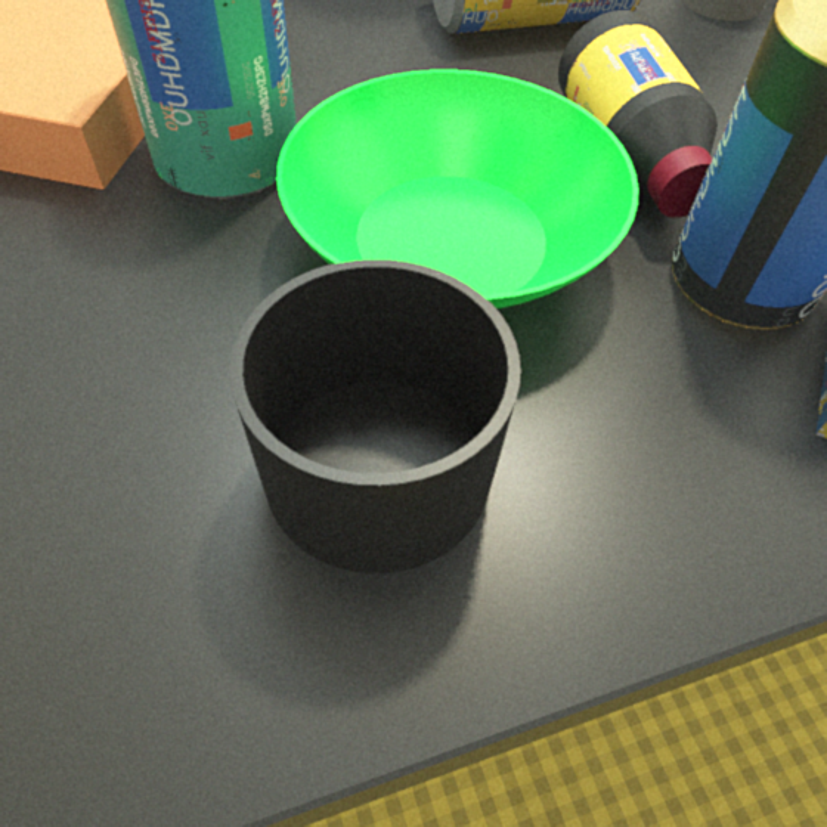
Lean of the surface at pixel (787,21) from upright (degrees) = 44
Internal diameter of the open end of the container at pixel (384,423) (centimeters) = 8
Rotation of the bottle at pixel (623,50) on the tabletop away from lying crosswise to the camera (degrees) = 78
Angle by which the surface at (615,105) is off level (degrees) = 56
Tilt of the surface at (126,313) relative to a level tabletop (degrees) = 0
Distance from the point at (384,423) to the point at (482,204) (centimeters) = 14
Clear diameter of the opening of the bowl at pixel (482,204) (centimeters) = 15
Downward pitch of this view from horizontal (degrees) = 55
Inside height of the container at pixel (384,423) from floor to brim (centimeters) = 6
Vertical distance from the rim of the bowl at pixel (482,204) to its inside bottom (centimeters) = 4
